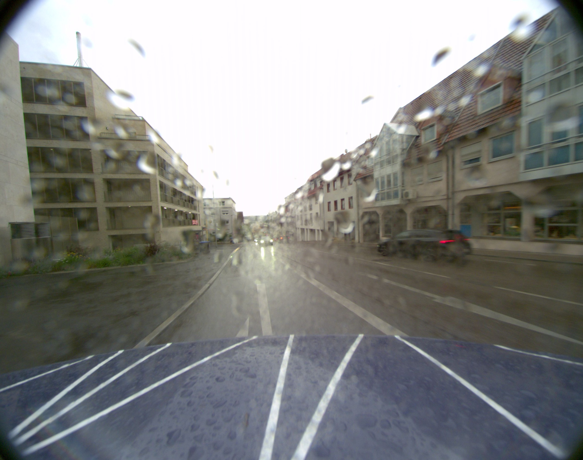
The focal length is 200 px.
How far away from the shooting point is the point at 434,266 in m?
8.30

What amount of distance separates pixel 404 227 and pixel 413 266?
14559mm

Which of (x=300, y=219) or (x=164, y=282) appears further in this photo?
(x=300, y=219)

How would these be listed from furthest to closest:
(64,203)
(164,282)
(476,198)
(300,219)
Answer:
(300,219) → (64,203) → (476,198) → (164,282)

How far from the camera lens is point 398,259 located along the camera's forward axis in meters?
10.2

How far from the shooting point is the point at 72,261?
445 inches

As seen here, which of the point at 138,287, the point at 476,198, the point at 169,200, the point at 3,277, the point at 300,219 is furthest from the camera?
the point at 300,219

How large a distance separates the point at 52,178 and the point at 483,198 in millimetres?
35837

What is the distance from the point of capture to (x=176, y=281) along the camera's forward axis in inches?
313

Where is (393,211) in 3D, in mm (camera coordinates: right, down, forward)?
(10230, -2143, 20879)

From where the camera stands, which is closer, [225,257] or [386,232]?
[225,257]

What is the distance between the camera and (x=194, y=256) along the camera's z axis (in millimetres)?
15039

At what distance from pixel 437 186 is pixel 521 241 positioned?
540cm

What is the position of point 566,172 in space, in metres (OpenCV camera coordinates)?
(10.87, -2.38, 8.12)

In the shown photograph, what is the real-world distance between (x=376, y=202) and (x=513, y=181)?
9.40 m

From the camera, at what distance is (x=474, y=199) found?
12.6m

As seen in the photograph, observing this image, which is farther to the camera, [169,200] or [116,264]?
[169,200]

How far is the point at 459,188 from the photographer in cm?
1249

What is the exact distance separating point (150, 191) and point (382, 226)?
1028 inches

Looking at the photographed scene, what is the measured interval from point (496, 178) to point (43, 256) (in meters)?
26.2

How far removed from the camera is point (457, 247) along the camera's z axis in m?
7.66

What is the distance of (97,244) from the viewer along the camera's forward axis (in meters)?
20.8

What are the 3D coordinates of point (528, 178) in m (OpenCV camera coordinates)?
(10.55, -2.41, 9.18)
